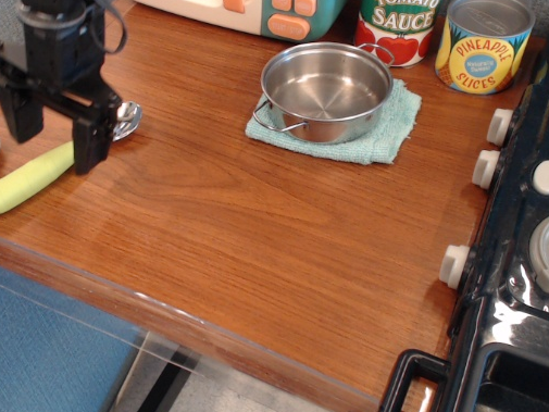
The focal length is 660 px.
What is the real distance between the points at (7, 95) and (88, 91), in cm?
6.5
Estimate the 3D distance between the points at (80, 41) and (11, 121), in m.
0.085
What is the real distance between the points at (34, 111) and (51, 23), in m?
0.102
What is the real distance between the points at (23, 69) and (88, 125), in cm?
5.8
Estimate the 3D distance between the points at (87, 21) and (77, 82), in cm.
3.9
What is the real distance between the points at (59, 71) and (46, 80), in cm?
1.5
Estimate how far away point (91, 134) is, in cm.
42.6
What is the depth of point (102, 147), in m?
0.461
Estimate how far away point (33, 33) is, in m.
0.403
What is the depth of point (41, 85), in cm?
42.2
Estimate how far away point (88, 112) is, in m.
0.426
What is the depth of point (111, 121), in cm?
42.6
